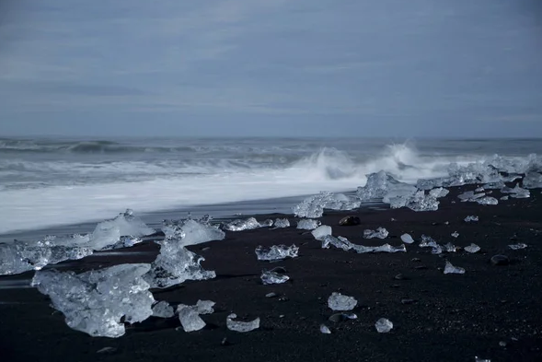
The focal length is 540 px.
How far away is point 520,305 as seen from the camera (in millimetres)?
2766

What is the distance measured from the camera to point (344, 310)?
2.75 meters

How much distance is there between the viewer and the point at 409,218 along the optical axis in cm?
604

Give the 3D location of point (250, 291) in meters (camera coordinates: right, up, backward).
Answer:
(-0.12, -0.65, -3.19)

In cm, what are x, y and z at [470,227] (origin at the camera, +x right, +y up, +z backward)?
(195, -46, -532)

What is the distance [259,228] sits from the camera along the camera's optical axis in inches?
220

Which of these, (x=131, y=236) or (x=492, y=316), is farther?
(x=131, y=236)

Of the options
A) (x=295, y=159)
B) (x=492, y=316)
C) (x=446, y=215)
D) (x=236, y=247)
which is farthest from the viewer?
(x=295, y=159)

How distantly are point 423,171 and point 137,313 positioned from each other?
48.0ft

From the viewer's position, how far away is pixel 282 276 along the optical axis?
3.44 meters

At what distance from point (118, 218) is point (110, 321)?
258 cm

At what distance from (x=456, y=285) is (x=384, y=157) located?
1565 centimetres

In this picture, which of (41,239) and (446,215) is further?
(446,215)

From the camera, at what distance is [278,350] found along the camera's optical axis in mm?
2277

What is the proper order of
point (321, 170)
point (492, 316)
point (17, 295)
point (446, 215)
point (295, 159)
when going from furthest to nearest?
1. point (295, 159)
2. point (321, 170)
3. point (446, 215)
4. point (17, 295)
5. point (492, 316)

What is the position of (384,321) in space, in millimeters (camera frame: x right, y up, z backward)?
(517, -643, -2484)

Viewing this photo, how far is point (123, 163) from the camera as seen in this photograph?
1689 cm

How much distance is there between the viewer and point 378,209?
22.8ft

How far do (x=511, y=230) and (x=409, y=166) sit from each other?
42.1ft

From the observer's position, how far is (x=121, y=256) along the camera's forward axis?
4.29m

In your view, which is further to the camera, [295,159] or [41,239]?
[295,159]

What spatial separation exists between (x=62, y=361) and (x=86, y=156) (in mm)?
18576

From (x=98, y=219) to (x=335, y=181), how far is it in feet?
25.8
